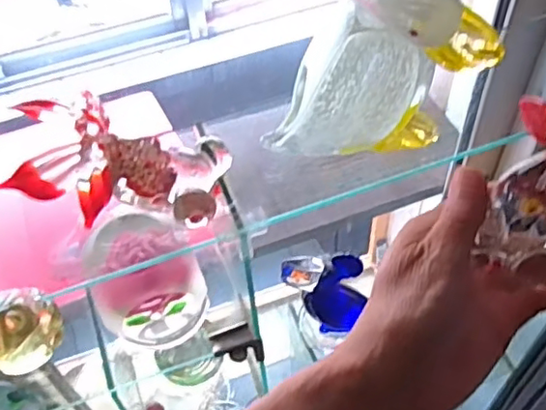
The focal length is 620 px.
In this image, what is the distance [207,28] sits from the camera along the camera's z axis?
1835 mm

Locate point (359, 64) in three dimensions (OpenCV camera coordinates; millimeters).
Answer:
(48, -77, 346)

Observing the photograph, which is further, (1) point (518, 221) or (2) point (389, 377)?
(1) point (518, 221)

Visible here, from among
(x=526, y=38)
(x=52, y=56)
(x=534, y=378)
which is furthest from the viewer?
(x=52, y=56)

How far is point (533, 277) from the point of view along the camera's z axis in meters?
0.30

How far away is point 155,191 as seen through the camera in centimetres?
34.8

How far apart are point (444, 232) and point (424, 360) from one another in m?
0.06

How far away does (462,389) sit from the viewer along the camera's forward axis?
0.28 m

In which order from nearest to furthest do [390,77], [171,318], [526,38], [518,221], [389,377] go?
[389,377] < [518,221] < [390,77] < [171,318] < [526,38]

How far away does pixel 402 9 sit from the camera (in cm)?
28.3

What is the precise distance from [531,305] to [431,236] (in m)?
0.07

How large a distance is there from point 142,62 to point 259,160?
1.19 m

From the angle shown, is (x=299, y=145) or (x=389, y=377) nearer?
(x=389, y=377)

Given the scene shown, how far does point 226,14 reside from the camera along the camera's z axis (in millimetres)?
1866

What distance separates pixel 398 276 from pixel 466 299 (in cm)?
3.2

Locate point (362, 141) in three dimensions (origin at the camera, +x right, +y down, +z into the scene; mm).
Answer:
(53, -37, 369)

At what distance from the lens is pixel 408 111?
0.36 meters

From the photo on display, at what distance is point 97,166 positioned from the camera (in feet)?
1.08

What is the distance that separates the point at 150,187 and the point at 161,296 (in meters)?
0.10

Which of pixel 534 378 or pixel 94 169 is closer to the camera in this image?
pixel 94 169

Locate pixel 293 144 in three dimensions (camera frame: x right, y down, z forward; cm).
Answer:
(1.2, -3.6, 37.6)

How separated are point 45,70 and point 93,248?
149.1 centimetres

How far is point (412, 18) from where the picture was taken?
28.4cm
